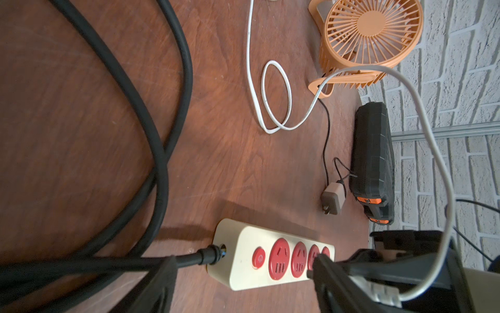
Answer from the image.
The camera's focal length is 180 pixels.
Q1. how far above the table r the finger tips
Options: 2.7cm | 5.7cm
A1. 5.7cm

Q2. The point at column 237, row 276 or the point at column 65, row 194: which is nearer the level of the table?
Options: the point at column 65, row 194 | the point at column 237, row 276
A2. the point at column 65, row 194

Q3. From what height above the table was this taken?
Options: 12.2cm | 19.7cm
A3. 12.2cm

